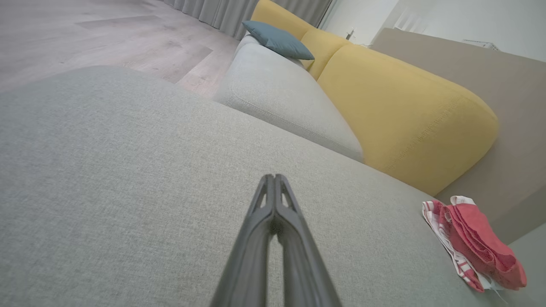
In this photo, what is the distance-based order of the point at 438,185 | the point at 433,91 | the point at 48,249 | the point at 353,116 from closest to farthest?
the point at 48,249
the point at 433,91
the point at 438,185
the point at 353,116

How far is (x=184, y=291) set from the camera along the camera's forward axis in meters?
0.158

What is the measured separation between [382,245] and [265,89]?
560 mm

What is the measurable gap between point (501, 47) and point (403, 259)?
1.479m

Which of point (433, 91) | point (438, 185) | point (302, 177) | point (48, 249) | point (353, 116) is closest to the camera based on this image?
point (48, 249)

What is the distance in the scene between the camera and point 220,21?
315.0cm

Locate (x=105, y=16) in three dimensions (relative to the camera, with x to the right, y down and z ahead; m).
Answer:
(-1.265, -1.103, 1.492)

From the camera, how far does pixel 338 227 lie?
285 millimetres

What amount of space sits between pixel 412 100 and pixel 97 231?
0.874 meters

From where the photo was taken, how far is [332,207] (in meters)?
0.310

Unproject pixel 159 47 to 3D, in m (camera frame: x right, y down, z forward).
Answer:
(-0.841, -0.856, 1.513)

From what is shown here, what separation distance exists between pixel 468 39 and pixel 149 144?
1.827 m

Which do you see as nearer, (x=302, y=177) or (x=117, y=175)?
(x=117, y=175)

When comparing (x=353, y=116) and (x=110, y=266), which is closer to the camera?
(x=110, y=266)

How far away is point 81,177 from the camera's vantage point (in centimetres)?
18.3

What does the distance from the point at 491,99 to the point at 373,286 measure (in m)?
0.969

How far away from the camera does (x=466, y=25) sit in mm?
1252

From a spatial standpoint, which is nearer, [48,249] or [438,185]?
[48,249]

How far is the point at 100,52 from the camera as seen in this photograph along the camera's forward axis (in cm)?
108.1

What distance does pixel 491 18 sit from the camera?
1114mm

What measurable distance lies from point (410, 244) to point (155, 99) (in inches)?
18.70

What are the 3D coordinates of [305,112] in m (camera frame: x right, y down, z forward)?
(0.109, -0.171, 0.706)

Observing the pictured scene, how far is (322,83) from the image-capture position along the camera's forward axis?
4.863 ft
